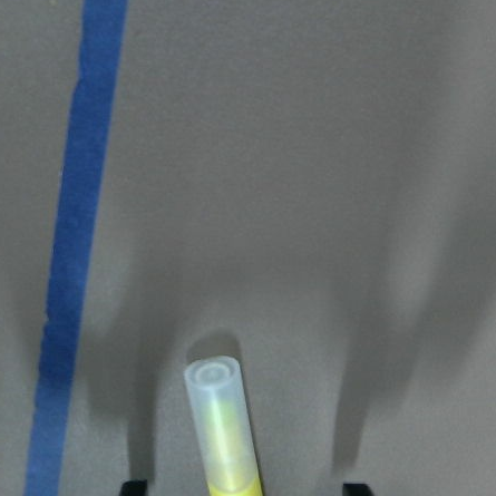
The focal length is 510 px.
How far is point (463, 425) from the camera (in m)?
0.163
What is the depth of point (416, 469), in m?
0.168
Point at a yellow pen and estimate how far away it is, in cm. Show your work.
Location: (214, 379)
Opposite edges: (196, 433), (249, 424)
Size in pixels = sqrt((249 - 196)**2 + (433 - 424)**2) = 54 px
Physical size ~ 1.5 cm
Depth = focal length * physical size / size in pixels = 510 * 1.5 / 54 = 14.2 cm
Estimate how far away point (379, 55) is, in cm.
12.9
